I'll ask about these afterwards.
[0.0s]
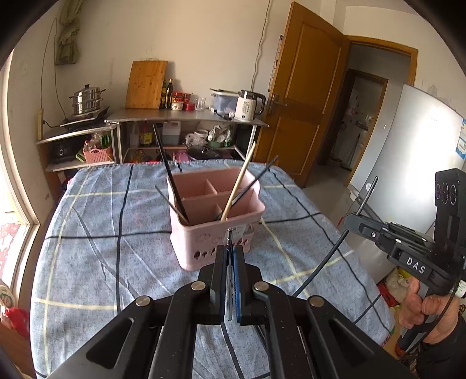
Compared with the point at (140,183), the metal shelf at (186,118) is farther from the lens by 63.2 centimetres.
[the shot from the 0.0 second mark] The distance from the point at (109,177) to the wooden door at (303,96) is 158.8 centimetres.
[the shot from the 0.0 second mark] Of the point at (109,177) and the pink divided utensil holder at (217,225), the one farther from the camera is the point at (109,177).
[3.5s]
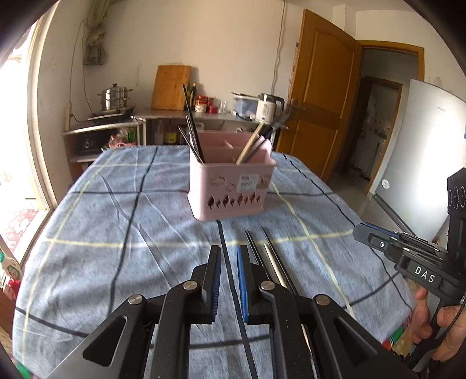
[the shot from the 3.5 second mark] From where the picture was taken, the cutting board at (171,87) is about 127.3 centimetres away.
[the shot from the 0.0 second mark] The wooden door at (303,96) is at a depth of 129.6 centimetres.
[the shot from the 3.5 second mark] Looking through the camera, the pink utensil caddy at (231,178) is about 29.7 centimetres away.
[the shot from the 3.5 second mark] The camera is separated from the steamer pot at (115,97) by 99.1 centimetres.
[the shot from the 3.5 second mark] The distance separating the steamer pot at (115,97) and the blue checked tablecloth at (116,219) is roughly 129.8 centimetres.
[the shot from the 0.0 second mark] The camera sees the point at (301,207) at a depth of 51.3 centimetres.
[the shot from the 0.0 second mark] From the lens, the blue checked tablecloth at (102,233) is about 30.3 centimetres away.
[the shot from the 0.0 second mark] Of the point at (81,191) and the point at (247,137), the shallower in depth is the point at (81,191).
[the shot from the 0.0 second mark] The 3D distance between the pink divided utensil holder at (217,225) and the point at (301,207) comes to 34.7 centimetres.
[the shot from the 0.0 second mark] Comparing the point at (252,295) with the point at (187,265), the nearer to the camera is the point at (252,295).
